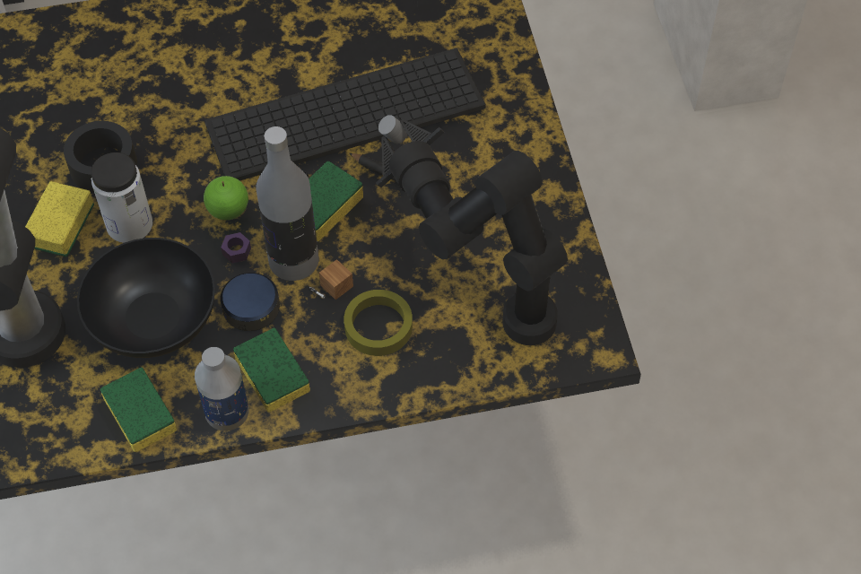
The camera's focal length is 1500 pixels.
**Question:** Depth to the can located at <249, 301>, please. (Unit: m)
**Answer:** about 2.20 m

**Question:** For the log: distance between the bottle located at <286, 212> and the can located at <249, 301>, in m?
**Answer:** about 0.17 m

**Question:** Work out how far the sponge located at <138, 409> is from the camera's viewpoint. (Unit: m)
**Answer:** about 2.10 m

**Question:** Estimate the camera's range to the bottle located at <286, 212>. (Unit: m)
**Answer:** about 2.11 m

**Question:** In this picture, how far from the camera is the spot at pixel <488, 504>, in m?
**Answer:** about 2.77 m

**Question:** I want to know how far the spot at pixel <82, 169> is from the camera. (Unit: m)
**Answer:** about 2.31 m

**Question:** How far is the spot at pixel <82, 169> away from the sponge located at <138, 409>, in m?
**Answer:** about 0.43 m

